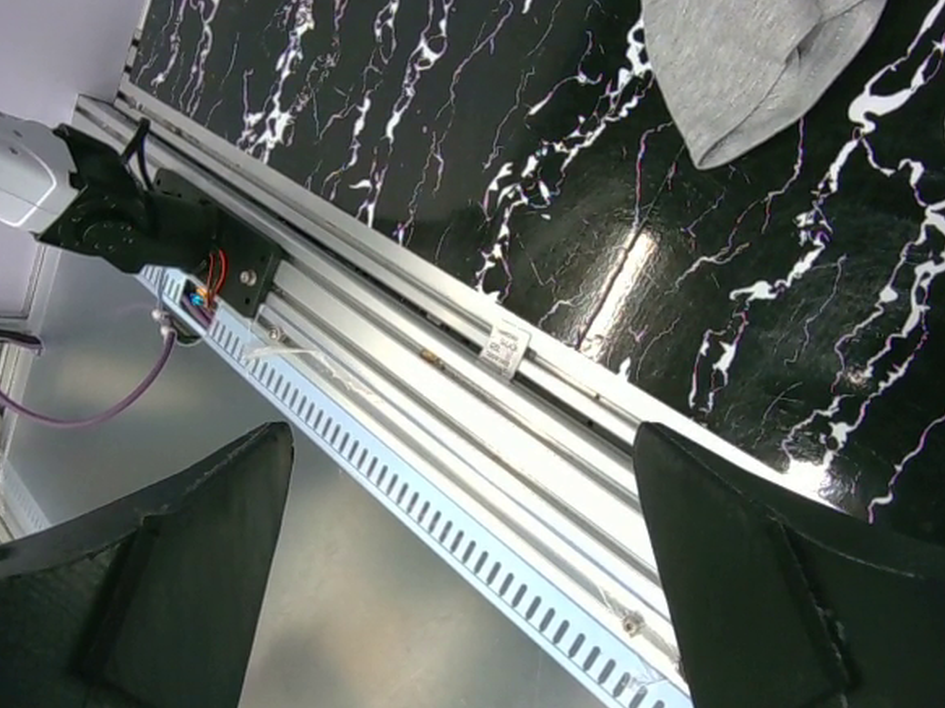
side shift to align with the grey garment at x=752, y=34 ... right by 14.6 centimeters
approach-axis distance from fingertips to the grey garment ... 24.5 centimeters
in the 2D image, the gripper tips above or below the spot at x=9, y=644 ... above
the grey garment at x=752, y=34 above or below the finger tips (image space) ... above
